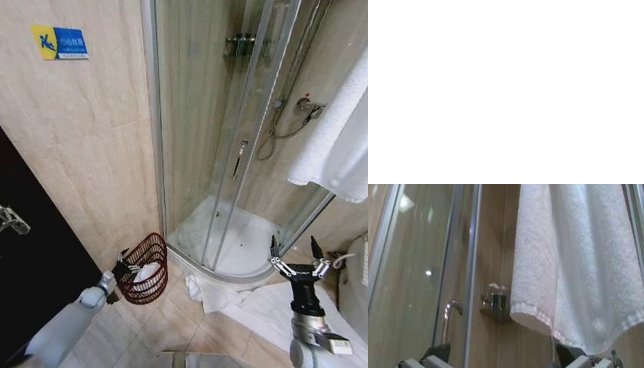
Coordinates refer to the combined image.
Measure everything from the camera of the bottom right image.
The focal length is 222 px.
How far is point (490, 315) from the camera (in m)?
1.374
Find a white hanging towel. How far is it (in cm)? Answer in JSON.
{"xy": [571, 232], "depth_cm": 45.7}
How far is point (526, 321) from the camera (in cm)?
39.5
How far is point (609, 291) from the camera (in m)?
0.367
